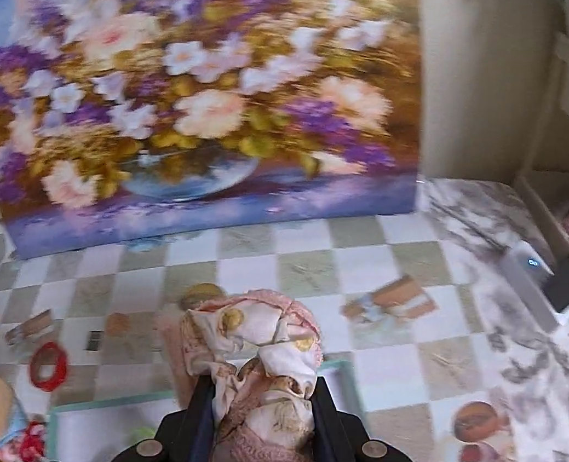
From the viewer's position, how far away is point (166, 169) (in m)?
0.375

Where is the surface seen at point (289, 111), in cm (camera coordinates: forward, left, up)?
(35.2, -0.7, 13.2)

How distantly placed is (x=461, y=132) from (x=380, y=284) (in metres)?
0.285

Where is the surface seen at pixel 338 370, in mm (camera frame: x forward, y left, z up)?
(277, -50, -122)

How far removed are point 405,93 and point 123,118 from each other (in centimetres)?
31.5

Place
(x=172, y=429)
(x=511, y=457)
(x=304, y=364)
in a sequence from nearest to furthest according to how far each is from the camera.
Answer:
(x=172, y=429) → (x=304, y=364) → (x=511, y=457)

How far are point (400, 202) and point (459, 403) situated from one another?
0.816 ft

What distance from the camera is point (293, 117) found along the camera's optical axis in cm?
35.6

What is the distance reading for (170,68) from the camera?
31.8cm

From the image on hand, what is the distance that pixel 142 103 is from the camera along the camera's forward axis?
33.2 centimetres

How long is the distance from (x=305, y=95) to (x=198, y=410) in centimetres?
33.2

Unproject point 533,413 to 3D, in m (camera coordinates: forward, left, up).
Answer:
(0.234, -0.261, -0.165)

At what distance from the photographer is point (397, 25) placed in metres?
0.304

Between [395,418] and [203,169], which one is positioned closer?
[395,418]

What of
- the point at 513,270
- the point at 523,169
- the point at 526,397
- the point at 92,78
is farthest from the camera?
the point at 523,169

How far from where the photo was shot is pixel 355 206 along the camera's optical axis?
0.412 m

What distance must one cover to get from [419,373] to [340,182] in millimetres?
230

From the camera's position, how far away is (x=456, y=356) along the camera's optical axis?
0.941 ft

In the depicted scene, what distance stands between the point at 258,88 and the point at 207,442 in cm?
33.5

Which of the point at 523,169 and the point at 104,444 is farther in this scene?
the point at 523,169

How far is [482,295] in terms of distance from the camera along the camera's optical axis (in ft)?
1.092

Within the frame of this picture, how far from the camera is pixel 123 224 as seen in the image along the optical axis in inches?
15.89
